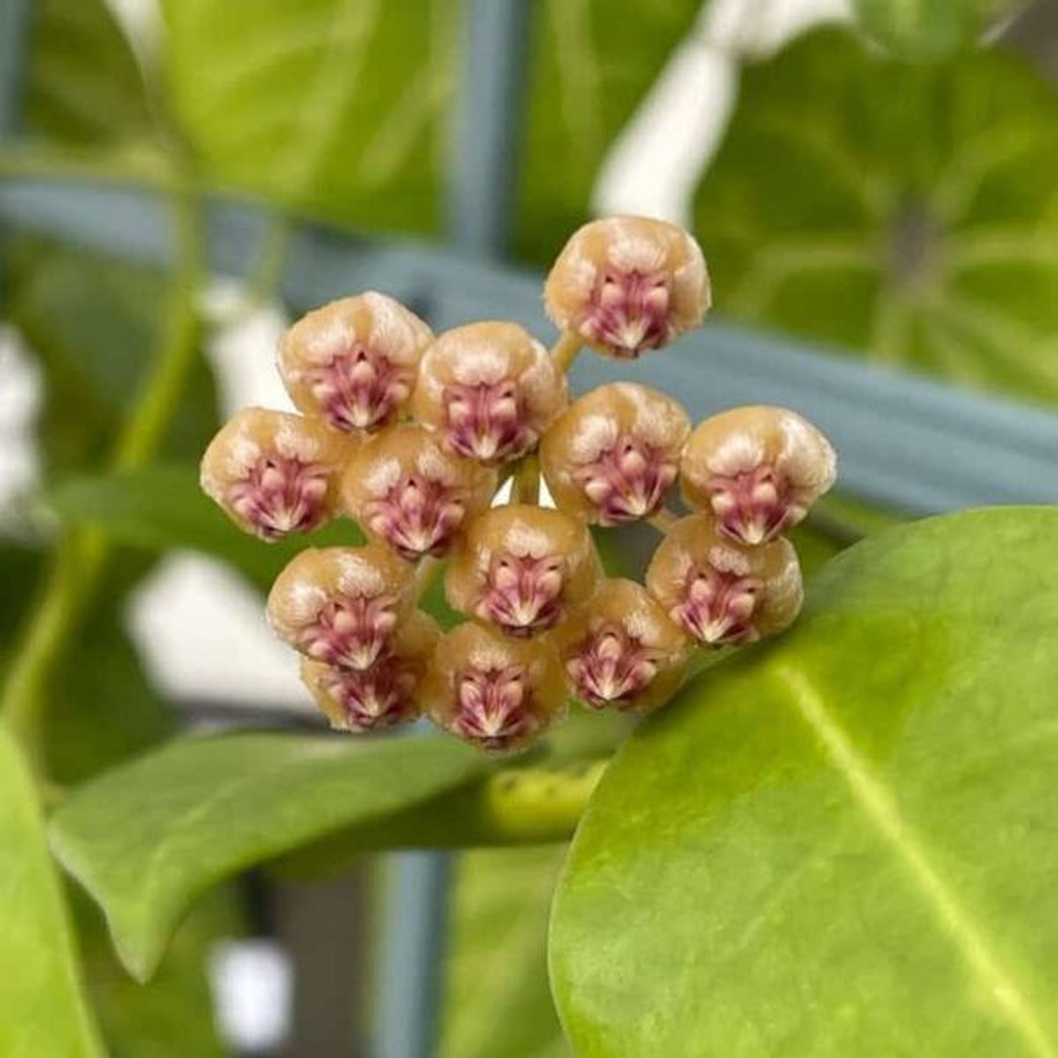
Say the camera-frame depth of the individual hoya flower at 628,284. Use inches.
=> 5.6
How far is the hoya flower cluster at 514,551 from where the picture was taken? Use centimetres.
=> 14.3
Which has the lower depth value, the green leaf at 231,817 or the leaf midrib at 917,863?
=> leaf midrib
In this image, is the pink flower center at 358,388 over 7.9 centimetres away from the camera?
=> yes
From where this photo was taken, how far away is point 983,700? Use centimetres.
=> 14.1
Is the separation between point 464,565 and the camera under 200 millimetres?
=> yes
